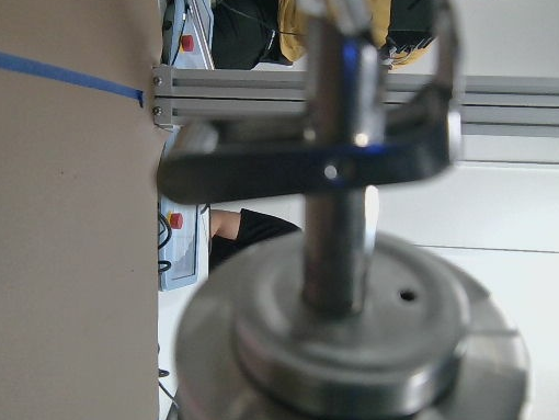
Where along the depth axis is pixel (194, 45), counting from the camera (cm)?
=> 96.1 cm.
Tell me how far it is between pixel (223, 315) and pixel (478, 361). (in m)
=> 0.068 m.
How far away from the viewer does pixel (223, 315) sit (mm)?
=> 141 mm.
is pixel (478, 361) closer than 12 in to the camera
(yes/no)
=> Yes.
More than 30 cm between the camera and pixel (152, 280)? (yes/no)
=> Yes.
